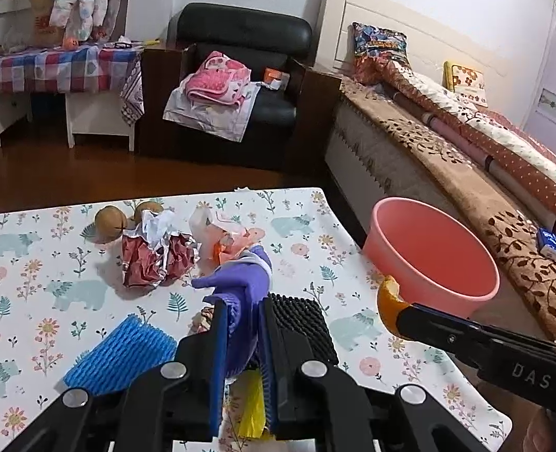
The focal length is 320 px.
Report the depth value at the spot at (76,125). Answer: 135 centimetres
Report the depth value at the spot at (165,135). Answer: 140 centimetres
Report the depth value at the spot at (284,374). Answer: 8 centimetres
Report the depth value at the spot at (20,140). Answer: 137 centimetres
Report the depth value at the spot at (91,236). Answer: 32 centimetres
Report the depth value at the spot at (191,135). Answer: 141 centimetres
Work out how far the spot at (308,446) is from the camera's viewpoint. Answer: 20 centimetres
